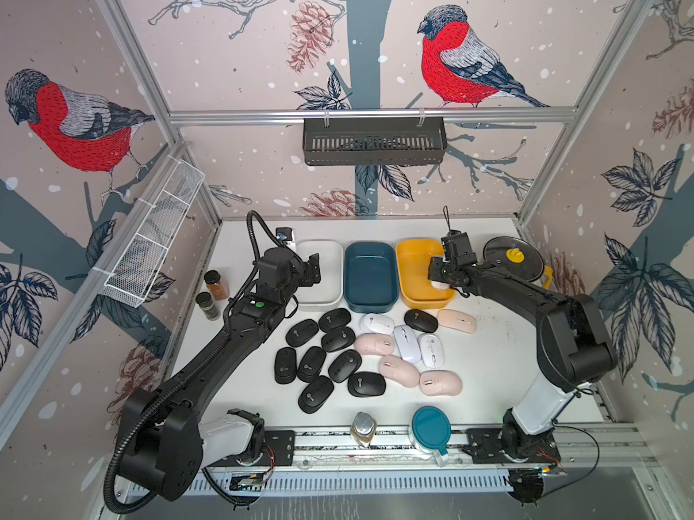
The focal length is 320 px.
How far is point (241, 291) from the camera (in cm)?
63.0
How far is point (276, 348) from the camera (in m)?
0.905
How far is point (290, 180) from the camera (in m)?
1.156
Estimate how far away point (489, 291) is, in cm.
65.0
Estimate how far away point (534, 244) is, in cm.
120.1
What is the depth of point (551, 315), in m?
0.491
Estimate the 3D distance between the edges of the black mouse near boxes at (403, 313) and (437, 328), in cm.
10.6
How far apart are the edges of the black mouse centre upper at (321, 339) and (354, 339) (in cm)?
9.5
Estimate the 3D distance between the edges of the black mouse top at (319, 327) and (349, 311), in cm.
10.0
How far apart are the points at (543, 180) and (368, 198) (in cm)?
61.3
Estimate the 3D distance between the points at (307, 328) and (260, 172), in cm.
57.2
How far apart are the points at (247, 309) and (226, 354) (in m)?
0.105
